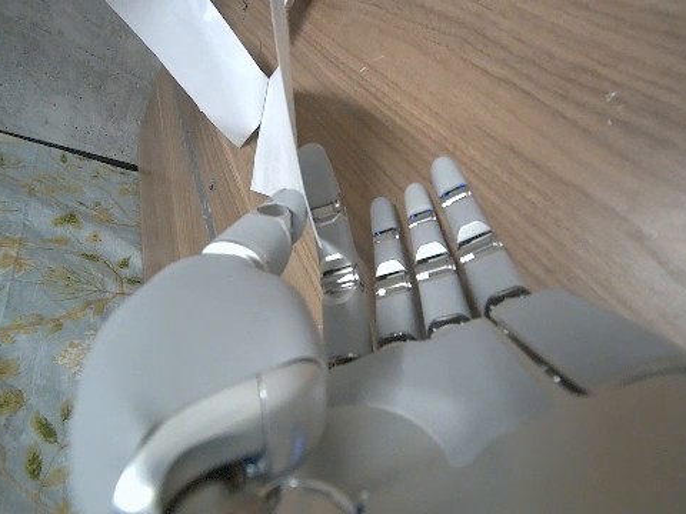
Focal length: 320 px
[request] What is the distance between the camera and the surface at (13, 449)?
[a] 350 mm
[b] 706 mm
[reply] a
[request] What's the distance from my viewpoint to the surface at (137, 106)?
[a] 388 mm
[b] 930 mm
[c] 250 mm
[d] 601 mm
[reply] b
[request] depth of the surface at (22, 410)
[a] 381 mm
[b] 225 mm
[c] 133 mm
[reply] a
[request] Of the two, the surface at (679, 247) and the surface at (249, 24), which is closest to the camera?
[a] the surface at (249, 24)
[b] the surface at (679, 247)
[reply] b
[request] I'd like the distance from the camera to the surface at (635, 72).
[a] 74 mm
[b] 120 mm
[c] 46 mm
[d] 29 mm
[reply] b
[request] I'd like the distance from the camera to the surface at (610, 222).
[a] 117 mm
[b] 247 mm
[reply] a
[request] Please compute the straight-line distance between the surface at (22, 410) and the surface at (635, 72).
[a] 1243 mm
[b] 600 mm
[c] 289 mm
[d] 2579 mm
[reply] b
